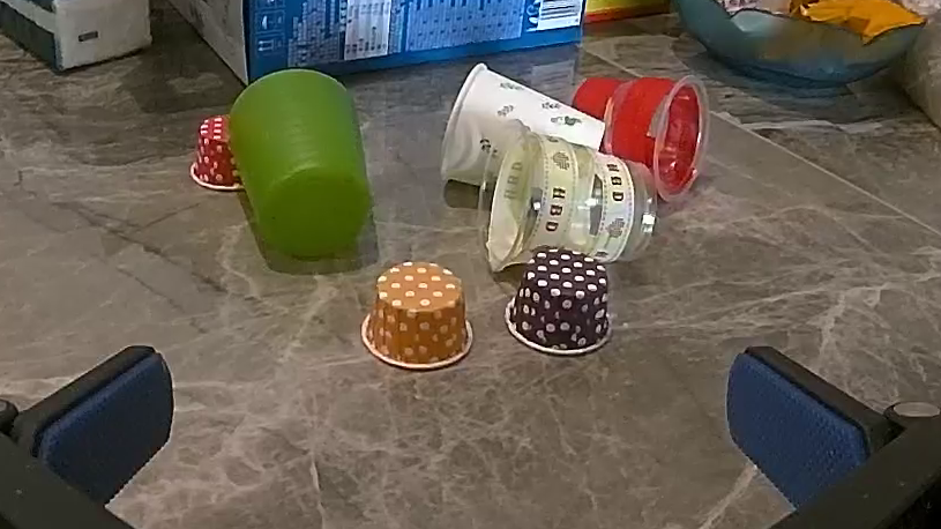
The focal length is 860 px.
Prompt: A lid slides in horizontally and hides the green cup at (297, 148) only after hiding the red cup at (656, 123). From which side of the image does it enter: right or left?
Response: Right

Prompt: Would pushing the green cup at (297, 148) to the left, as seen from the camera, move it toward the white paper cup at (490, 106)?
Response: No

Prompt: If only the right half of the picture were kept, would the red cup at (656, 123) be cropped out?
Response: No

